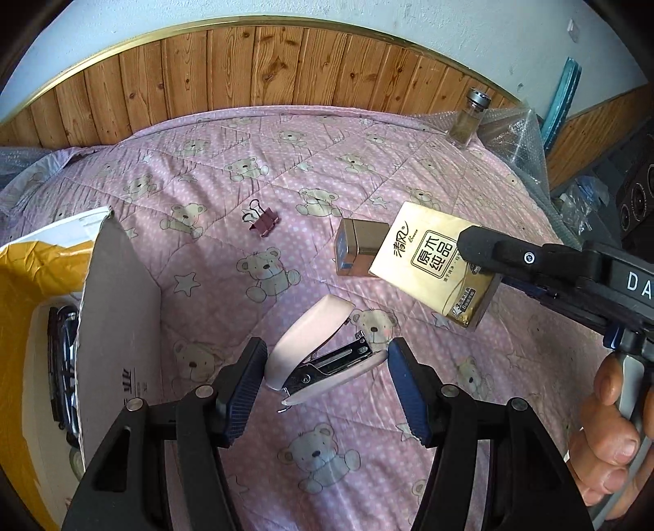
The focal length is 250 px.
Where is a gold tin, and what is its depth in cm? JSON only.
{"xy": [360, 249], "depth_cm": 23.7}
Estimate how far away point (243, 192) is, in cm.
31.1
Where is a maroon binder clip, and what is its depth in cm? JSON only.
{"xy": [263, 222], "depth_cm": 27.9}
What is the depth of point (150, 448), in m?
0.049
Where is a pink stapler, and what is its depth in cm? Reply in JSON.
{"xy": [312, 348], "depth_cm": 11.1}
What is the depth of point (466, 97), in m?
0.461
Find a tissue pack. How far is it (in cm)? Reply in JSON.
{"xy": [425, 261], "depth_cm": 13.2}
